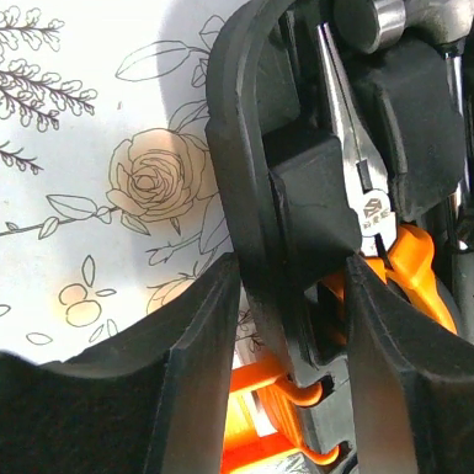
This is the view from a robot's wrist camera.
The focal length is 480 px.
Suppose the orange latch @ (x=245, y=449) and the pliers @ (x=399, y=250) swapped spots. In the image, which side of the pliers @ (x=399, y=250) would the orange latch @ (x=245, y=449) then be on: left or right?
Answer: right
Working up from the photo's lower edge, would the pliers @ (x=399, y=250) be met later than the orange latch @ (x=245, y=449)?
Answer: yes
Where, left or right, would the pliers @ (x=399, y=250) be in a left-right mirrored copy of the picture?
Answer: left
